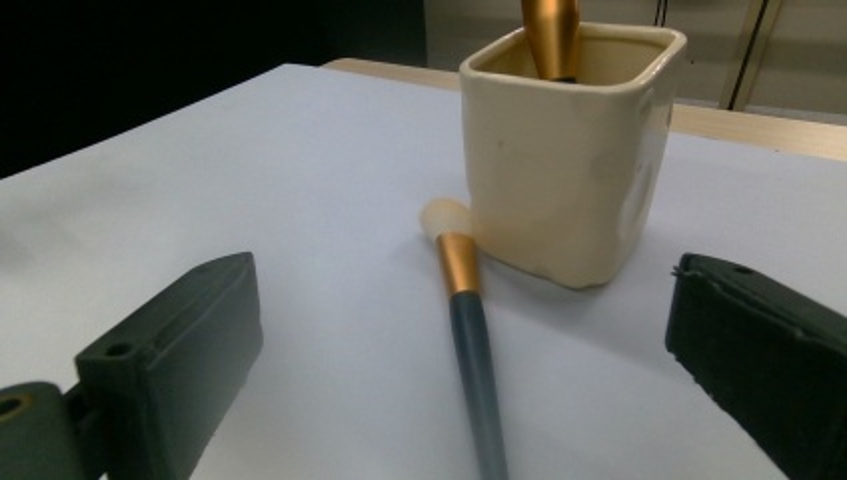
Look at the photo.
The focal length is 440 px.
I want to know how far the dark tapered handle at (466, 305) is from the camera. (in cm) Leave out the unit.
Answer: 20.9
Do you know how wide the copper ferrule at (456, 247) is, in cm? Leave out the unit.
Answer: 1.7
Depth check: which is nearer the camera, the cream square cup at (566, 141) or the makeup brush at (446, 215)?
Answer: cream square cup
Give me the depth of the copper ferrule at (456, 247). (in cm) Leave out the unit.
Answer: 24.2
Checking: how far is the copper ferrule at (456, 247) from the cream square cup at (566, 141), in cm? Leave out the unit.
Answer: 9.1
